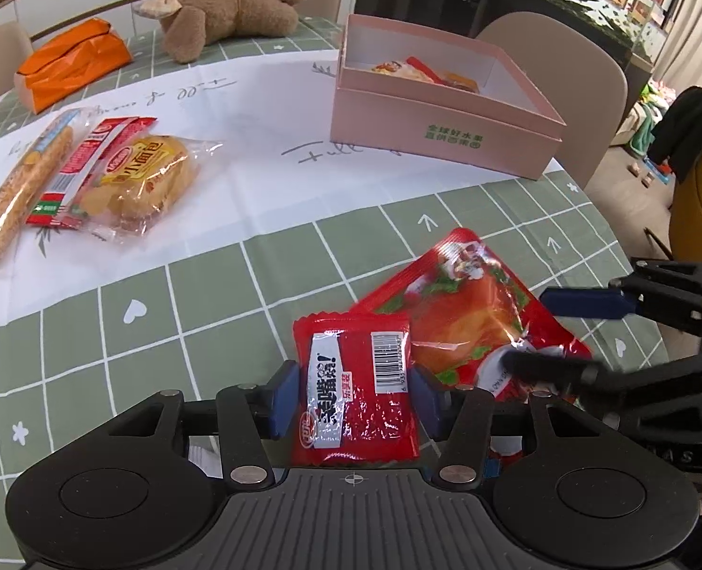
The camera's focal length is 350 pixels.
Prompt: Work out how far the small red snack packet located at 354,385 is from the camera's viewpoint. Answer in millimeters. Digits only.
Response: 141

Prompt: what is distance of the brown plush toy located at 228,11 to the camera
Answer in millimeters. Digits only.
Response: 339

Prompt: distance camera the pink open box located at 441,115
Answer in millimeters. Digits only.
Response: 246

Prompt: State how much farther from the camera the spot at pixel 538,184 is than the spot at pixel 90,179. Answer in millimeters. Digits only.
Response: 103

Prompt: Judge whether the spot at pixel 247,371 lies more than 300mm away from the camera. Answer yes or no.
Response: No.

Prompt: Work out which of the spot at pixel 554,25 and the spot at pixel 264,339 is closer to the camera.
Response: spot at pixel 264,339

